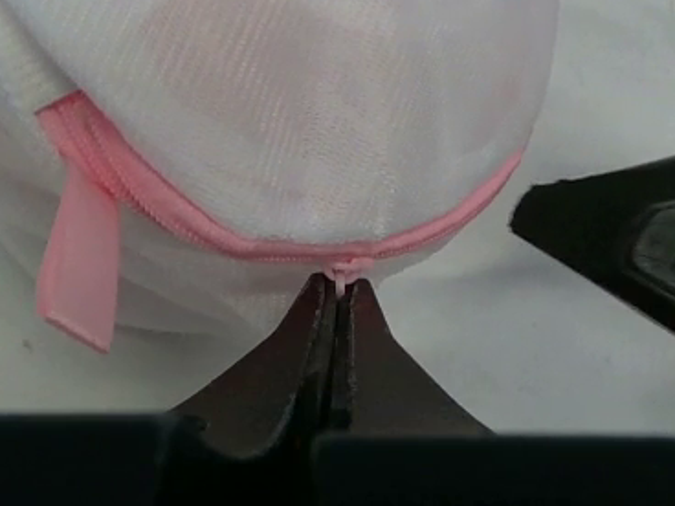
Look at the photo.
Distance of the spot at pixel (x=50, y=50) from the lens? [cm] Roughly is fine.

approximately 10 centimeters

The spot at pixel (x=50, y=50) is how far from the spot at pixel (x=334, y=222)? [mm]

approximately 54 millimeters

